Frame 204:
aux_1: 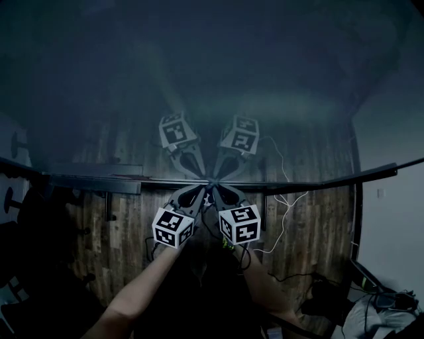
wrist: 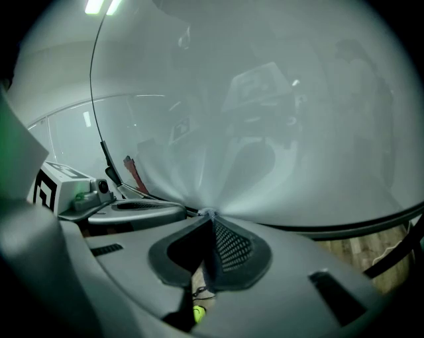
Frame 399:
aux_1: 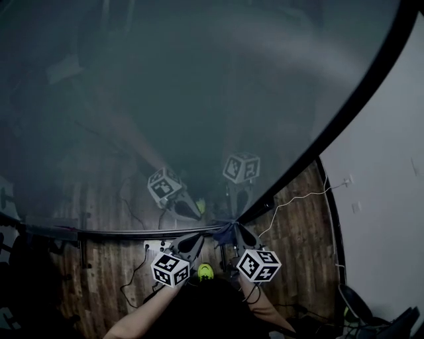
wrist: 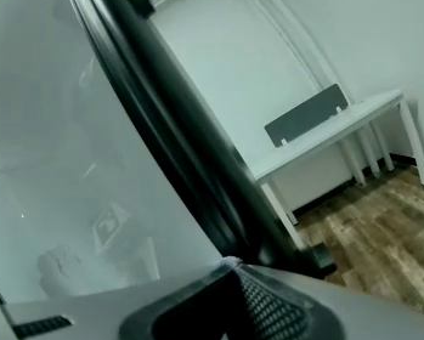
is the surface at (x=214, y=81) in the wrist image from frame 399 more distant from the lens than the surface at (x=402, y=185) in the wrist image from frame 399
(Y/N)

Y

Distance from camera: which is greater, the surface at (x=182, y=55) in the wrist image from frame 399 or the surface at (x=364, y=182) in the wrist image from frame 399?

the surface at (x=182, y=55) in the wrist image from frame 399

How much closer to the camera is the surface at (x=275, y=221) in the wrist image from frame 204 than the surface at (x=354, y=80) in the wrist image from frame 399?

1145 mm

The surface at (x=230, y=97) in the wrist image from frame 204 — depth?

approximately 95 mm

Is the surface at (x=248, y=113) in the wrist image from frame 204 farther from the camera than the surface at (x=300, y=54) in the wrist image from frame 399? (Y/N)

N

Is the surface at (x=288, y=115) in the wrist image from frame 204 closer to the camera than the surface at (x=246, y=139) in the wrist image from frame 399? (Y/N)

Y

